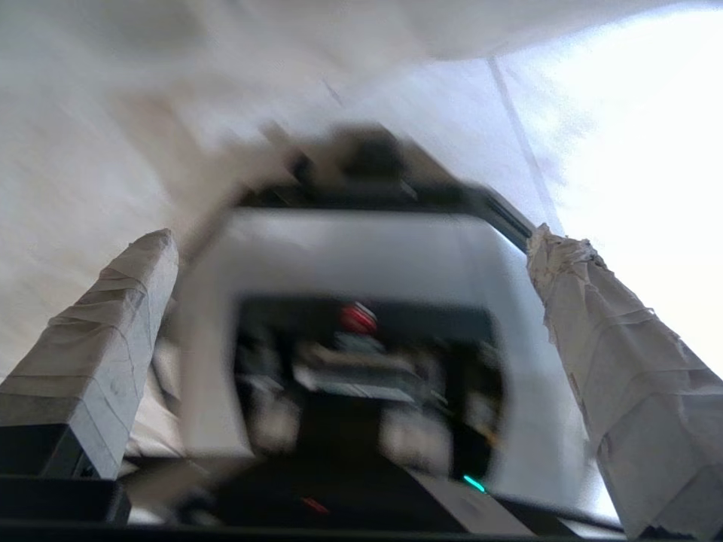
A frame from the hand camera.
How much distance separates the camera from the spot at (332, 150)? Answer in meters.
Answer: 0.671 m.
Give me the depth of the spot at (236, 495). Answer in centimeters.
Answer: 37.9 cm.
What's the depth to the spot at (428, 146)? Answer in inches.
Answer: 25.6 in.
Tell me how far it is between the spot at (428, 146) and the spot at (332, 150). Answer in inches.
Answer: 5.1 in.
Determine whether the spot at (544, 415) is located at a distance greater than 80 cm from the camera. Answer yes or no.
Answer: No.
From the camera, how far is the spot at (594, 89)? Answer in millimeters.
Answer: 590 mm.
